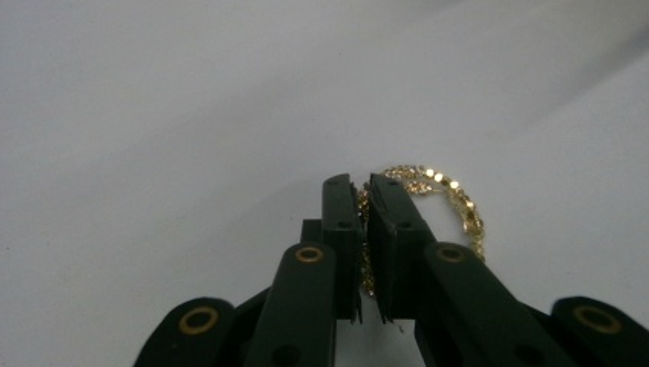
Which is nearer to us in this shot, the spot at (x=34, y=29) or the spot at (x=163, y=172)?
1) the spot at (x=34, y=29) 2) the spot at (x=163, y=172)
2

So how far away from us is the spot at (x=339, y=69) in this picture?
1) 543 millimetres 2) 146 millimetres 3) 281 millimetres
2

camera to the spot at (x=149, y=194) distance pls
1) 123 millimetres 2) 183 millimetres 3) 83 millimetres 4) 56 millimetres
1

